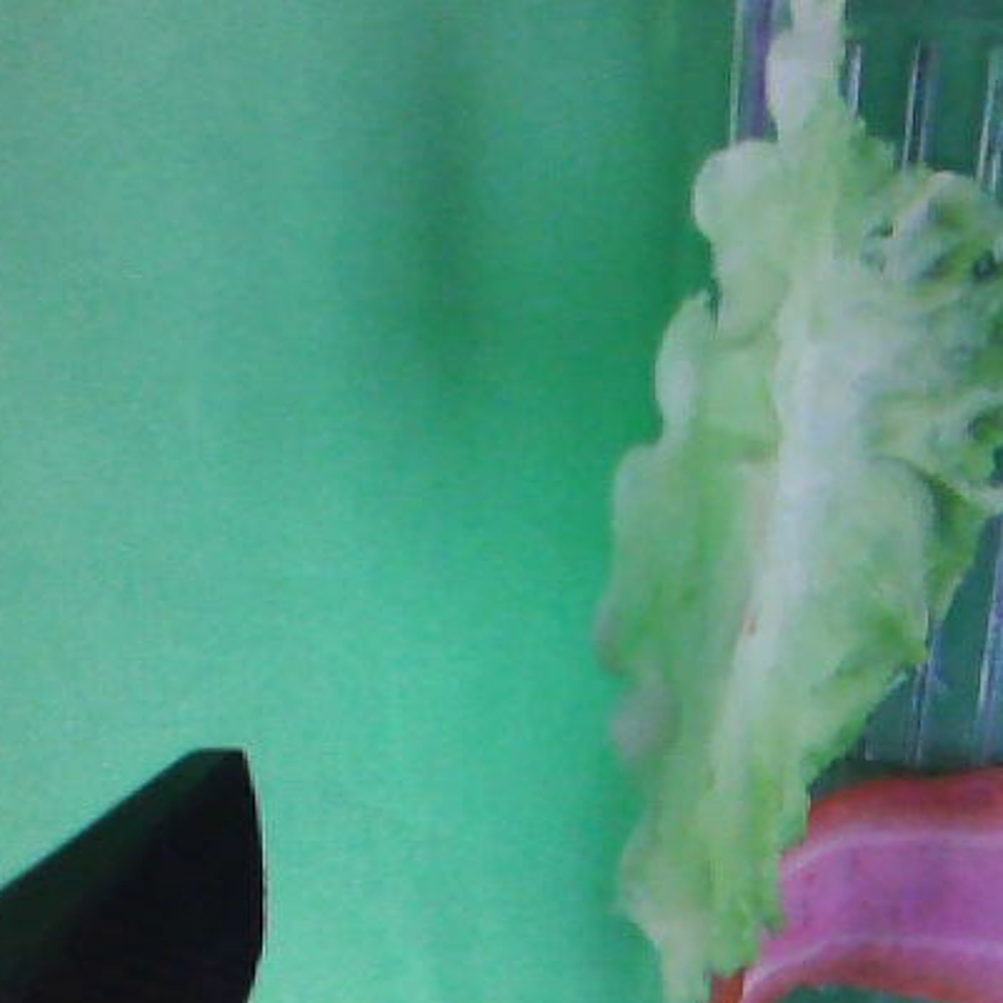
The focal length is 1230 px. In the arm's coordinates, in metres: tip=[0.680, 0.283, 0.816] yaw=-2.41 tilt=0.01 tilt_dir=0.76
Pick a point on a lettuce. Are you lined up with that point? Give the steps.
Lettuce: pixel (811, 496)
Going straight down, the gripper lands at: (635, 515)
Gap right in the picture ≈ 0.028 m
Gap up in the picture ≈ 0.006 m
Picture right, in the arm's axes = (cos(yaw), sin(yaw)) = (cos(-2.41), sin(-2.41)) = (-0.744, -0.668)
Picture up, in the arm's axes = (-sin(yaw), cos(yaw)) = (0.668, -0.744)
Move = gap right · picture right + gap up · picture up = 0.028 · (-0.744, -0.668) + 0.006 · (0.668, -0.744) = (-0.017, -0.023) m
Target = tip + move = (0.680, 0.283) + (-0.017, -0.023) = (0.663, 0.260) m
Distance to move = √((-0.017)² + (-0.023)²) = 0.029 m
Lined up (within 0.02 m)? 0.029 ≥ 0.02, so no
